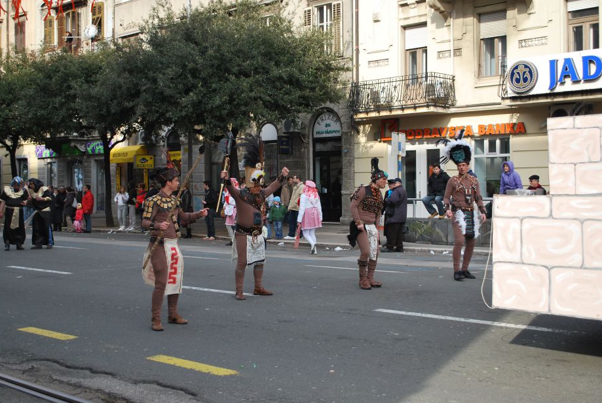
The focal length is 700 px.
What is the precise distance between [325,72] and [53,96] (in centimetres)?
1087

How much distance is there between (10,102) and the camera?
31.9 metres

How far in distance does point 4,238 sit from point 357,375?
43.9ft

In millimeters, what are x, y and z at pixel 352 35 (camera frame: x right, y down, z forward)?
(1852, -6021, 25545)

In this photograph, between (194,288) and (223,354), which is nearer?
(223,354)

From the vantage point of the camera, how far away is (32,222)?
16.8m

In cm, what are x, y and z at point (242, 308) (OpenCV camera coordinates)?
(-74, 134, 884)

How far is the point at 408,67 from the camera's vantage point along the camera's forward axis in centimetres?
2451

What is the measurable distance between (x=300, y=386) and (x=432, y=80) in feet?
61.4

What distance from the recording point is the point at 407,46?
2454 cm

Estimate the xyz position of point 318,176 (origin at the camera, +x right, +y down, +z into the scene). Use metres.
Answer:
(0.68, -0.98, 27.27)

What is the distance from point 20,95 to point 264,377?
25769 mm

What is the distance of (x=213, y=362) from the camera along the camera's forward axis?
6.28 metres

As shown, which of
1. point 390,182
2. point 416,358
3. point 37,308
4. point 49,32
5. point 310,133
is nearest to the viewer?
point 416,358

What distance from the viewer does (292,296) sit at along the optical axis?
9759 mm

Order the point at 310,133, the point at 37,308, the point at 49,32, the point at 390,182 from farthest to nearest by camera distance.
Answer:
the point at 49,32
the point at 310,133
the point at 390,182
the point at 37,308

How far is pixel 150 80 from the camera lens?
70.7ft

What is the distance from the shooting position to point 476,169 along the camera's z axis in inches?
905

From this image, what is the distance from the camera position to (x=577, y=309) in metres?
5.92

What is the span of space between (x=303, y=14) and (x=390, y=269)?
16452mm

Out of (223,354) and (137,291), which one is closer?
(223,354)

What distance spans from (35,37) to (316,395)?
1487 inches

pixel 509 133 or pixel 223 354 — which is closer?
pixel 223 354
